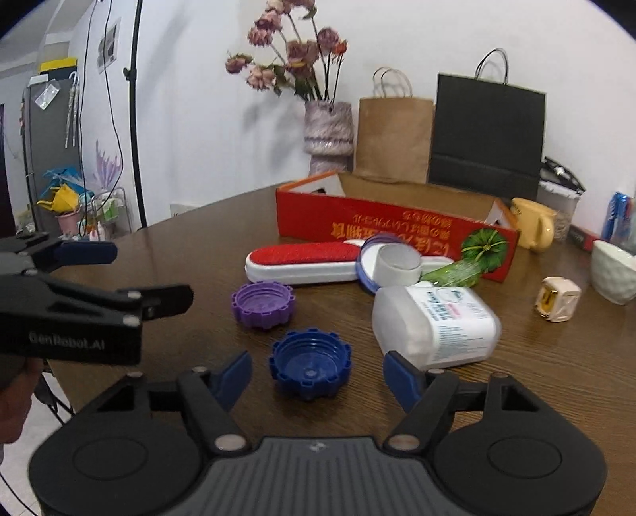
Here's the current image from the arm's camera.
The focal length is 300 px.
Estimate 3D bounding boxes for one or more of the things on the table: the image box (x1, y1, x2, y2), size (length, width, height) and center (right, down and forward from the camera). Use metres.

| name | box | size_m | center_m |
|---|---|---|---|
| blue plastic cap | [269, 328, 352, 400] | [0.052, 0.048, 0.022] | [-0.005, 0.074, 0.186] |

